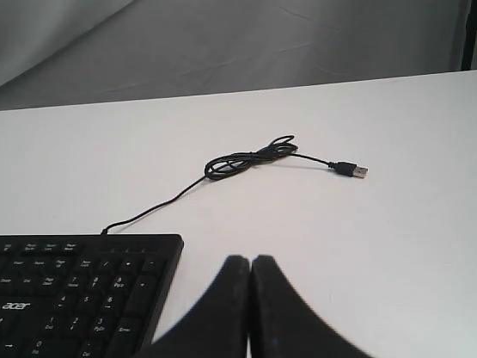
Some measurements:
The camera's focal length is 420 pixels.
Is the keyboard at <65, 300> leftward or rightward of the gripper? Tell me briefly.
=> Left for the keyboard at <65, 300>.
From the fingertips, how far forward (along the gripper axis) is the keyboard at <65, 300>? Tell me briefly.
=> Roughly 7.0 inches.
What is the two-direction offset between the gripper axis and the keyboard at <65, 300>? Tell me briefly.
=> You'd move 5.4 inches to the left and 4.7 inches down.
